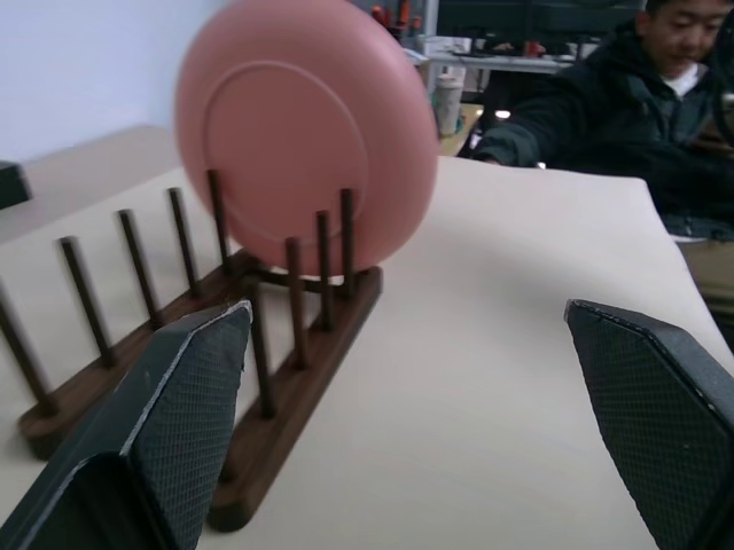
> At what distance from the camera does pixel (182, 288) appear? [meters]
Pixel (182, 288) sits about 0.348 m away.
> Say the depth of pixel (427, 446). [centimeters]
I'd say 22.5 cm.
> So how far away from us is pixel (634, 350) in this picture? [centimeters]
Roughly 7.8 cm from the viewpoint.
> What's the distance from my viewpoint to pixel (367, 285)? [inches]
Its depth is about 13.0 in.
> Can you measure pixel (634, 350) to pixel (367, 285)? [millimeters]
Roughly 258 mm in a straight line.
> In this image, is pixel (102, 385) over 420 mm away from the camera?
no
